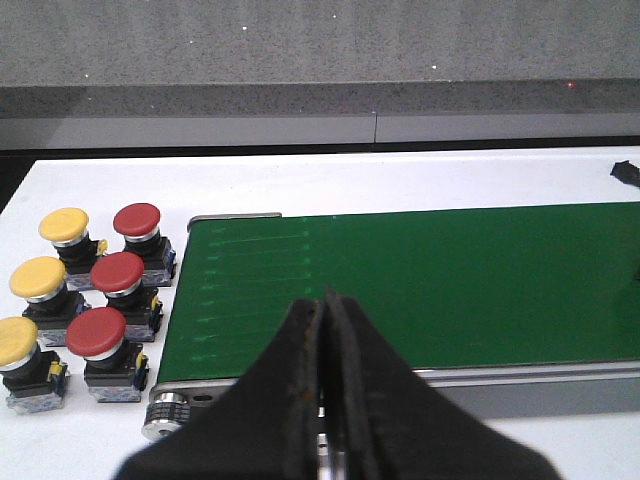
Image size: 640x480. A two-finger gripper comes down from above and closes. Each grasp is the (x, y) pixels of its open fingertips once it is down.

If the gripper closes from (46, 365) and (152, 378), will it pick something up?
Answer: No

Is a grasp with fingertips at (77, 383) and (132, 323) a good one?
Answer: Yes

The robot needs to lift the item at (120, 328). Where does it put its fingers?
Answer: [[76, 393], [144, 321]]

